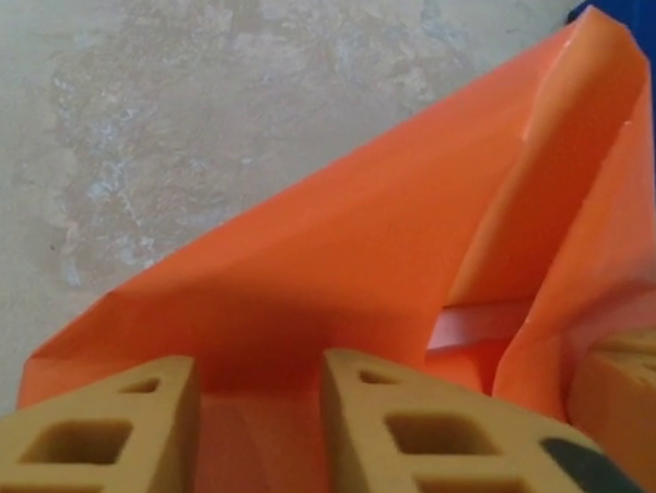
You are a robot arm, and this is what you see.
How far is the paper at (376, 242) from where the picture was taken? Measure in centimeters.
9.0 cm.

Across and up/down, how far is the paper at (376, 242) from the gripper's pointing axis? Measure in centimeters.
1.9 cm right; 2.1 cm up.

